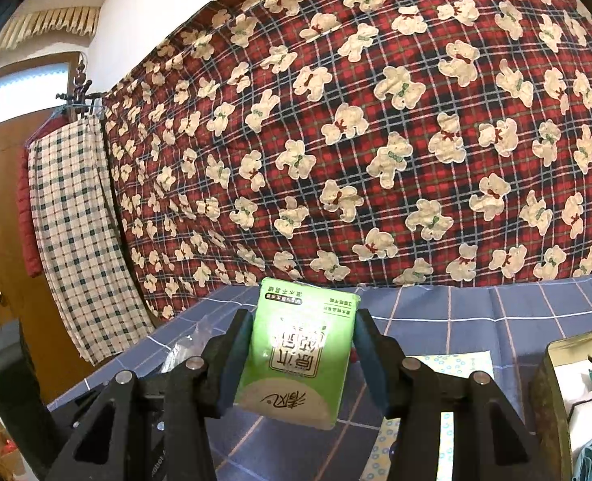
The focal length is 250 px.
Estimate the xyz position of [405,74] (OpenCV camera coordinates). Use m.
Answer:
(0.156, -0.244, 0.277)

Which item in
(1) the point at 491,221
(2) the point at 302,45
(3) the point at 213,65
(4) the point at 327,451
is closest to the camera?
(4) the point at 327,451

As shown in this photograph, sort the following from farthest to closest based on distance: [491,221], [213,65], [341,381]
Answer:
1. [213,65]
2. [491,221]
3. [341,381]

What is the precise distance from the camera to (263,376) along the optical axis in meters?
0.10

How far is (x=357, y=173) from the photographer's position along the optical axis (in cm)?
36.9

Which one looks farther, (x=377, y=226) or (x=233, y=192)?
(x=233, y=192)

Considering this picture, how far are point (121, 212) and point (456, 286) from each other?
107.7 cm

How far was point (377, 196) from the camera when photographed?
37.1cm

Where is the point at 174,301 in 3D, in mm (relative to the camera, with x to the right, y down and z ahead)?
(-442, 216, 809)

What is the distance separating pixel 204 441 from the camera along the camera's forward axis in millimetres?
46

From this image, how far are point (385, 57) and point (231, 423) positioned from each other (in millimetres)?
520

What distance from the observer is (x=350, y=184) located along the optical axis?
38.2 centimetres

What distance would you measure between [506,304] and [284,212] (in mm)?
417

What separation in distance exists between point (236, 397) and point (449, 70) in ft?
1.40

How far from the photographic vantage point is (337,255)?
44.6 cm

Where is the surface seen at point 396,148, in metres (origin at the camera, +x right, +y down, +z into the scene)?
(0.146, -0.136, 0.329)

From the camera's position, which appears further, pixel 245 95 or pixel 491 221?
pixel 245 95

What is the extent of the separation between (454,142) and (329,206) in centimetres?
23.2

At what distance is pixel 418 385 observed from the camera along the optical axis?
0.200 ft

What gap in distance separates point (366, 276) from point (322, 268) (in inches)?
3.35

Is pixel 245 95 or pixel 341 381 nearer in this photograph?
pixel 341 381

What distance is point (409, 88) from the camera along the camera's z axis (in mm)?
284

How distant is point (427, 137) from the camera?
0.30m
